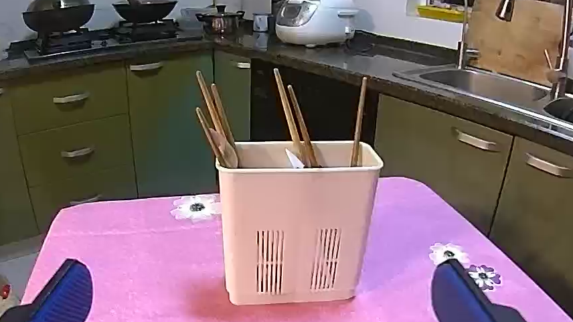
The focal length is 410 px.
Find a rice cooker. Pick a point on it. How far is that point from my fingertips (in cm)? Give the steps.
Where the fingertips would meet: at (260, 257), depth ≈ 13.1 cm
Rice cooker: at (311, 17), depth ≈ 146.1 cm
Forward = object depth - fingertip depth = 146.1 - 13.1 = 133.0 cm
Right of the fingertips ≈ 18.8 cm
Down from the fingertips ≈ -52.5 cm
Total distance = √(forward² + right² + down²) = √(133.0² + 18.8² + (-52.5)²) = 144.2 cm
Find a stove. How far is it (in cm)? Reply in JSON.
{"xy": [84, 41], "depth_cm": 155.9}
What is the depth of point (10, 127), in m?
1.319
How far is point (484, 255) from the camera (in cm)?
46.6
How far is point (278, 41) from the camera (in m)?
1.677
